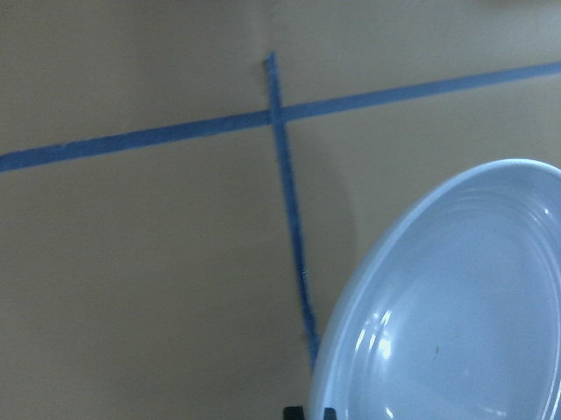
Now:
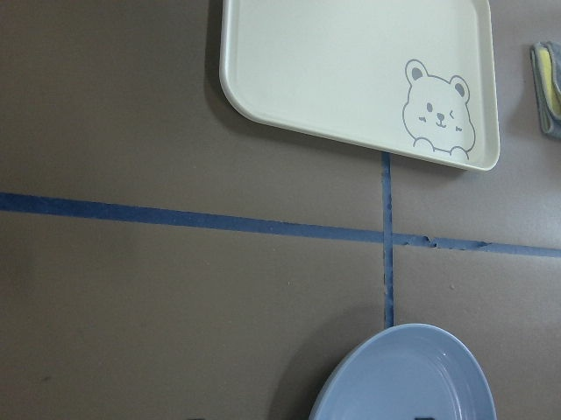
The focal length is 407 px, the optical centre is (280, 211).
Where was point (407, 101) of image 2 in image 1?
out of view
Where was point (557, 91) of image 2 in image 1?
out of view
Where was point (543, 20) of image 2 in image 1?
out of view
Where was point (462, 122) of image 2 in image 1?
out of view
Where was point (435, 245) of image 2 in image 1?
out of view
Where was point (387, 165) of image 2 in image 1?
out of view
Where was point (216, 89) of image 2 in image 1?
out of view
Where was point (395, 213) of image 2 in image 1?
out of view
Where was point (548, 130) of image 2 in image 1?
out of view
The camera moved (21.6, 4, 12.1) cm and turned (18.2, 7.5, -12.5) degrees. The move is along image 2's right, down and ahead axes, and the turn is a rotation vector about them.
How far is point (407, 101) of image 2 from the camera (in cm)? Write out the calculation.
In image 1: out of view, so can't triangulate
Depth: about 37.8 cm
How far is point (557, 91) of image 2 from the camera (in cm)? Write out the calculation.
In image 1: out of view, so can't triangulate
Depth: about 49.1 cm
